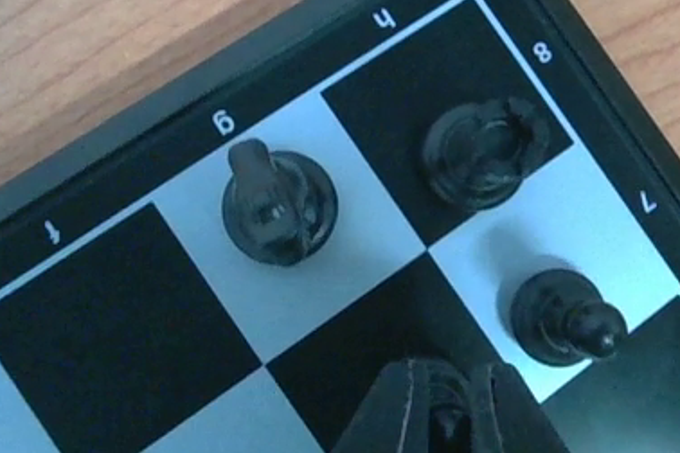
Q1. How wide must the gripper open to fit around the small black pawn at x=565, y=326? I need it in cm.
A1. 1.5cm

Q2. What's the as-the-crow-flies distance from the small black pawn at x=565, y=326 to the board at x=114, y=394? I need it in cm.
A2. 6.9cm

Q3. Report the depth value at the board. I need it in cm.
A3. 10.7cm

Q4. Estimate the distance from the camera to the small black pawn at x=565, y=326. I need it in cm.
A4. 10.2cm

